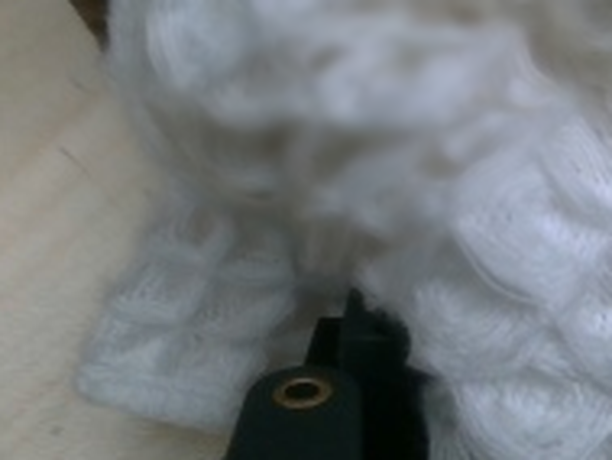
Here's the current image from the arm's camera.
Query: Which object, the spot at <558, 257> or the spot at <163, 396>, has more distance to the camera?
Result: The spot at <163, 396>
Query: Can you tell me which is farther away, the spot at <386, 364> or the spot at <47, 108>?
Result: The spot at <47, 108>
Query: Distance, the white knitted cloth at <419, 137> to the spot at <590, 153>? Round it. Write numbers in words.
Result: Two centimetres
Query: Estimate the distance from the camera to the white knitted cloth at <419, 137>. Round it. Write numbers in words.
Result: Seven centimetres
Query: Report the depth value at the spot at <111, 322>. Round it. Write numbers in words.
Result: Ten centimetres
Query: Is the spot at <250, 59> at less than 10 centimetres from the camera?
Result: Yes
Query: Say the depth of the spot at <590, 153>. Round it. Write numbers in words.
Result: Seven centimetres
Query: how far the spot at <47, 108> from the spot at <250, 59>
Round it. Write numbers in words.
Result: Ten centimetres
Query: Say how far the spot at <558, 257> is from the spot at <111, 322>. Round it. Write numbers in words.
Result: Six centimetres
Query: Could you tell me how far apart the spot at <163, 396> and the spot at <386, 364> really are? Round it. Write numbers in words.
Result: Four centimetres
